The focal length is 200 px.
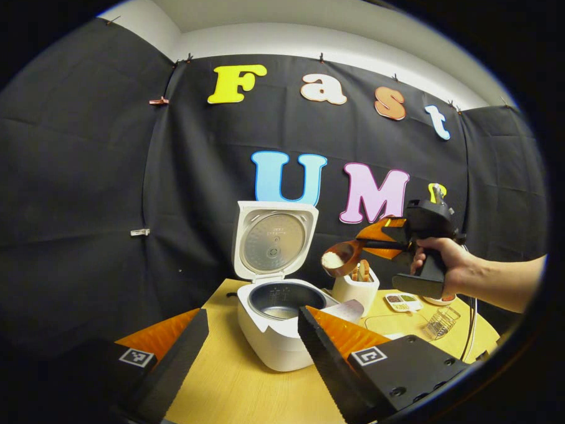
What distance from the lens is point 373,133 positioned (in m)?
0.842

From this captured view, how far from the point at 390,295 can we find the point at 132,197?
1.249 metres

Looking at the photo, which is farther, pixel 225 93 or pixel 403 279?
pixel 225 93

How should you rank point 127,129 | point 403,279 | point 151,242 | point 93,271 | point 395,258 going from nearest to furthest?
point 403,279
point 395,258
point 93,271
point 127,129
point 151,242

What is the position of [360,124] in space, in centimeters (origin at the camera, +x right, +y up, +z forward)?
(39.6, 47.9, 83.7)

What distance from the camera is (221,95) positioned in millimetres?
797

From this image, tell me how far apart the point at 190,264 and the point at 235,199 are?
1.396 ft

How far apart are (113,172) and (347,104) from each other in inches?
43.83

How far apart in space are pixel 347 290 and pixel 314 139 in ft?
2.311

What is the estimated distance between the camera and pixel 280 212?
0.519 meters

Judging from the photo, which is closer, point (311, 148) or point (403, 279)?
point (403, 279)

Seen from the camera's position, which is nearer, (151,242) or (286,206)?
(286,206)

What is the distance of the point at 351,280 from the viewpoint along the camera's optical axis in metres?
0.598

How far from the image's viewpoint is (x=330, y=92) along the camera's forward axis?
0.813 m

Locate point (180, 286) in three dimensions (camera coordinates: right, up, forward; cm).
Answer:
(-51.1, -43.6, 85.5)

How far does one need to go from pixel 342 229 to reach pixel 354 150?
414mm

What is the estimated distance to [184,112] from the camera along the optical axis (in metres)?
0.787

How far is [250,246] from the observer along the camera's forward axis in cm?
51.2

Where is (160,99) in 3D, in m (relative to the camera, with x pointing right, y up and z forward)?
(-0.590, 0.681, 0.731)

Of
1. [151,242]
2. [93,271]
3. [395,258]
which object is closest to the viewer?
[395,258]

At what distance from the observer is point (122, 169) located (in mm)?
609

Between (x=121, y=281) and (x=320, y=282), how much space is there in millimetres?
927

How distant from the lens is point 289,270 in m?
0.607
